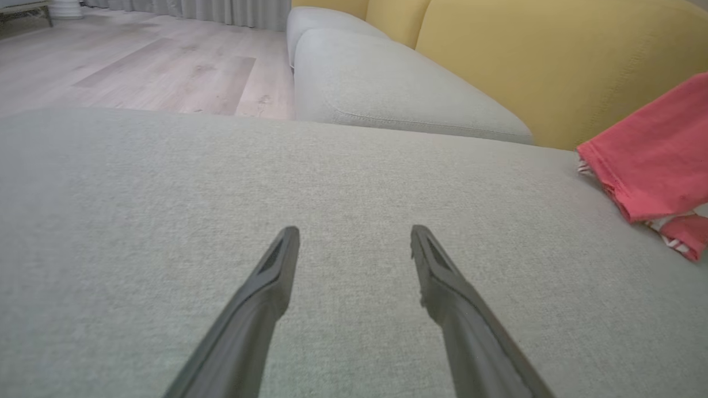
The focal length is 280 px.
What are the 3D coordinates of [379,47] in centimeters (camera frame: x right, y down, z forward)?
(9.7, -57.5, 108.4)

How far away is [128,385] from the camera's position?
0.391ft

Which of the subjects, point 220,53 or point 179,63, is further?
point 220,53

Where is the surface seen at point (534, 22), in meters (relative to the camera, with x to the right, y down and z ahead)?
(0.504, -0.496, 0.784)

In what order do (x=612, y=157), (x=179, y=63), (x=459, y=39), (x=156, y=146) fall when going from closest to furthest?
(x=156, y=146) → (x=612, y=157) → (x=459, y=39) → (x=179, y=63)

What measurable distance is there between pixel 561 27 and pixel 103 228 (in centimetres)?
97.4

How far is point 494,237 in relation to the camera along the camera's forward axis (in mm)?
239

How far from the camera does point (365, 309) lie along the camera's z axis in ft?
0.553

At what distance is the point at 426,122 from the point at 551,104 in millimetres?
372

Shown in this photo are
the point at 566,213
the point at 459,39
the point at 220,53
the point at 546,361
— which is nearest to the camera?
the point at 546,361

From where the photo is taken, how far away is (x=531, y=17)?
0.793 metres

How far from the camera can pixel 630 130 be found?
0.340 m

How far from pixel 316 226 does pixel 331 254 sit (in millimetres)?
28

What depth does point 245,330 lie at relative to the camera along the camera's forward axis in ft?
0.206

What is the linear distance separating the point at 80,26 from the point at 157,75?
53.42 inches

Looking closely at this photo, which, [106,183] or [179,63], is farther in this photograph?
[179,63]

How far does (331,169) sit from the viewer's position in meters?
0.281

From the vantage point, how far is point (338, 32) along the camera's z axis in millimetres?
1243

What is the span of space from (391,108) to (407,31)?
1241 millimetres

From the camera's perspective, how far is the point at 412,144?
37.5cm

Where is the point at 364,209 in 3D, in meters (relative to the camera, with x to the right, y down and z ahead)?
(0.009, 0.009, 0.239)

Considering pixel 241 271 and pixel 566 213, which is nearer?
pixel 241 271

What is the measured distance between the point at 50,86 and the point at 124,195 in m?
1.568
